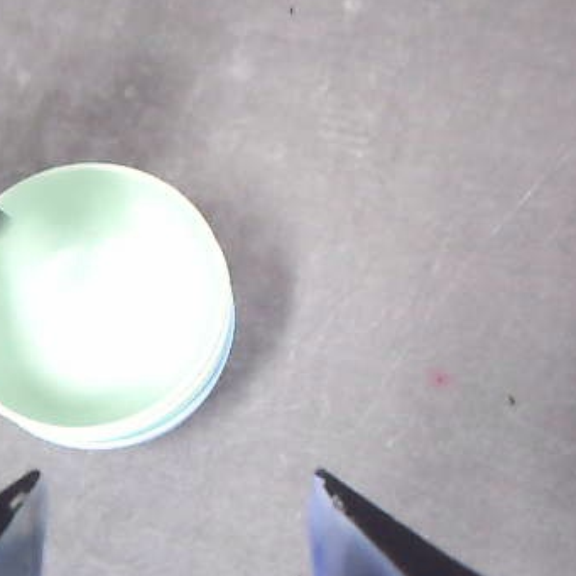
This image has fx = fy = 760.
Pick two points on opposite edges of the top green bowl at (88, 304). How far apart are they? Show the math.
Real size ~ 13.2 cm
Edge pixels: (10, 417), (161, 183)
Size in pixels = sqrt((161 - 10)**2 + (417 - 183)**2) = 278 px
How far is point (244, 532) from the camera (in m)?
0.391
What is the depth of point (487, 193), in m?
0.440
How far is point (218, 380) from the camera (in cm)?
42.1
